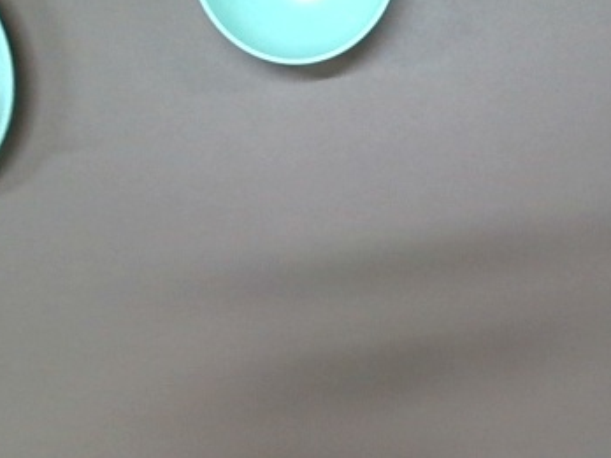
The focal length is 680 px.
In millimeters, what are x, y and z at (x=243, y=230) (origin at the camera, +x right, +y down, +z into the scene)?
(-47, 2, 540)

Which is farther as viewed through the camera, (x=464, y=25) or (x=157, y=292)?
(x=157, y=292)

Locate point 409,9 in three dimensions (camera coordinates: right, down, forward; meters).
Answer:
(0.076, -0.157, 0.501)

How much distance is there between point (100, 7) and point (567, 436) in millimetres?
492

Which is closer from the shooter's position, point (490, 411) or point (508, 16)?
point (508, 16)

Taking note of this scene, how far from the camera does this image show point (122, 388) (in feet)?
1.876

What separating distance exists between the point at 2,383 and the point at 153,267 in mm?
168

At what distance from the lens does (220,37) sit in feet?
1.707

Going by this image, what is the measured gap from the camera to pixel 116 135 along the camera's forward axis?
1.772 feet

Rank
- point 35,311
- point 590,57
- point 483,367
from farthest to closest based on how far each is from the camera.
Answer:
point 35,311, point 483,367, point 590,57

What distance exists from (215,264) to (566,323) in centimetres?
28.3

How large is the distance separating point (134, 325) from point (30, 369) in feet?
0.322

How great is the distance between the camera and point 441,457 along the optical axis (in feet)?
1.801

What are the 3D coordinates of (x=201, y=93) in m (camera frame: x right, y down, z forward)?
(-0.076, -0.099, 0.528)

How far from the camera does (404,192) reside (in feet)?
1.707

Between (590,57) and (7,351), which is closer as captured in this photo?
(590,57)

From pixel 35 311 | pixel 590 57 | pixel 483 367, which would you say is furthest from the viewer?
pixel 35 311

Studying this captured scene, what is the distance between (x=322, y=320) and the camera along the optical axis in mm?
543

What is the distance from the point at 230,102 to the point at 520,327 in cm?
28.3

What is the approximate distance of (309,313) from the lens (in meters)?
0.543

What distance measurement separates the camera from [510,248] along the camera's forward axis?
51.7 cm

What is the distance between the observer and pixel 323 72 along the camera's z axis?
1.689 ft

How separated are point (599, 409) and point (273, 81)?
0.368 metres
